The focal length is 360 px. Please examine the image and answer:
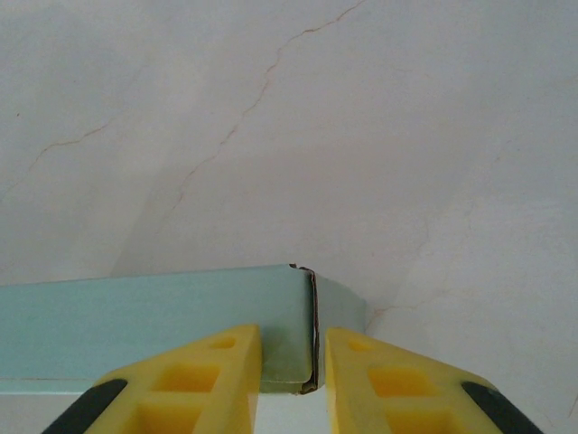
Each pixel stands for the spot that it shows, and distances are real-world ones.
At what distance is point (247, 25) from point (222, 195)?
0.145 metres

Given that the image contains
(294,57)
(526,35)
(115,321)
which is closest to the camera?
(115,321)

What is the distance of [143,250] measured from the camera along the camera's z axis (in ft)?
0.879

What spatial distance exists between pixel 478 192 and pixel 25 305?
227 millimetres

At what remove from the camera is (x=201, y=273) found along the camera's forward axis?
10.5 centimetres

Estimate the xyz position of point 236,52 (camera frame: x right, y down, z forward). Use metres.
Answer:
(-0.041, -0.133, 0.286)

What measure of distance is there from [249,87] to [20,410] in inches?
11.89

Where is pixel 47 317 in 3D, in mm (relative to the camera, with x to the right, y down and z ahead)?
(-77, 32, 113)

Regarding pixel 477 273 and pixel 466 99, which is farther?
pixel 466 99

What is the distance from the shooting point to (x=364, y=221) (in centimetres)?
22.6

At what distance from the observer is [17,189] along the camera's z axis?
1.056ft

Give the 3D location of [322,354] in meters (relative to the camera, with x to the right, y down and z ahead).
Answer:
(0.009, 0.036, 0.094)

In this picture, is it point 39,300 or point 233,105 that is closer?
point 39,300

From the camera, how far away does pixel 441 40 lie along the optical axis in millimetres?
239

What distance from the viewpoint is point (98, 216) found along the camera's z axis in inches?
11.32

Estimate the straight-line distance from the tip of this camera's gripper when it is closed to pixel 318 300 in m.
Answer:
0.013

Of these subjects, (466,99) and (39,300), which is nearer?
(39,300)

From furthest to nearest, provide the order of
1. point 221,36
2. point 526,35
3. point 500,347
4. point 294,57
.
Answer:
point 221,36 → point 294,57 → point 526,35 → point 500,347

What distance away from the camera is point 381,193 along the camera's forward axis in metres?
0.227

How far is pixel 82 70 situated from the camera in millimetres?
333

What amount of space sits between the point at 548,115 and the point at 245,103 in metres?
0.200

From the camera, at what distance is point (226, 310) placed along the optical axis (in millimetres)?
98

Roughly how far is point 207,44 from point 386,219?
20.8 centimetres

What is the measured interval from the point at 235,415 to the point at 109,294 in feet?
0.223

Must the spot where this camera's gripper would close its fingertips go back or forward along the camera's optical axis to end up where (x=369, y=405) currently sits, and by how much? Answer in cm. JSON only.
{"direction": "back", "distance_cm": 3.6}

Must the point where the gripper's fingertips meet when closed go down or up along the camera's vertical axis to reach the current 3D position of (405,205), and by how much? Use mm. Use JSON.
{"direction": "up", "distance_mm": 41}

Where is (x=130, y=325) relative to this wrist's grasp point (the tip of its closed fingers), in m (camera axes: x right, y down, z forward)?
(-0.048, -0.002, 0.010)
